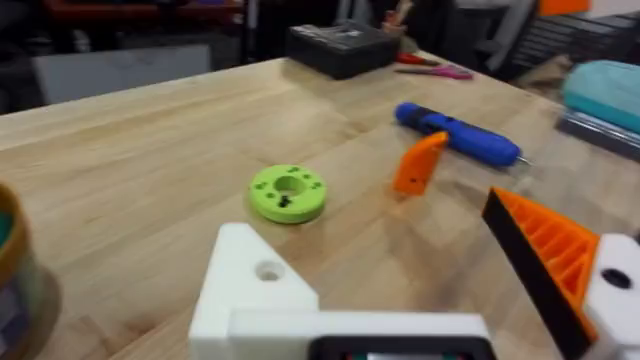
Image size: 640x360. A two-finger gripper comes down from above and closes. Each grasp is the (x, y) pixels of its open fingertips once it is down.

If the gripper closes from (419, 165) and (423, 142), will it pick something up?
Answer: Yes

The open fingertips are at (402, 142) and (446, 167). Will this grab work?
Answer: Yes

